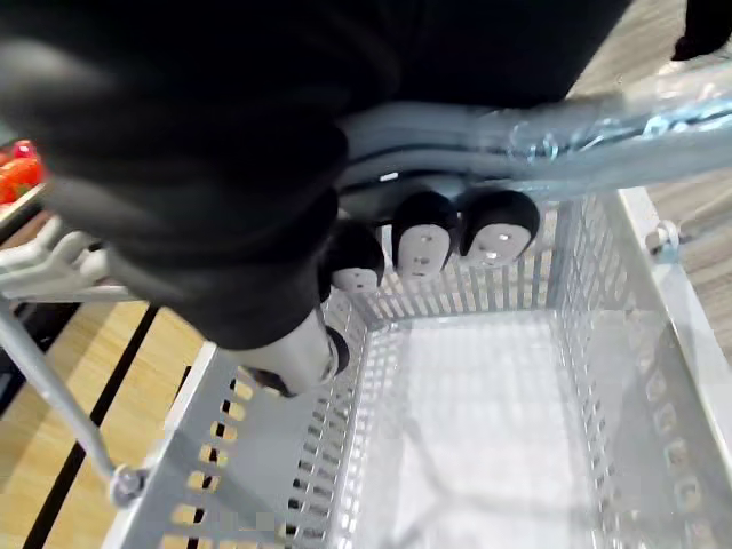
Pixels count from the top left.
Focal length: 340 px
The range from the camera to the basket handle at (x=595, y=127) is 2.8 in.
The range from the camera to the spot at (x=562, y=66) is 2.4 in.
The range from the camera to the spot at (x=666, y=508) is 5.7 in.
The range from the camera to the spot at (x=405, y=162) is 3.2 in.
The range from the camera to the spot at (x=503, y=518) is 10.9 in.
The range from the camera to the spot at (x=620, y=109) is 2.7 in.
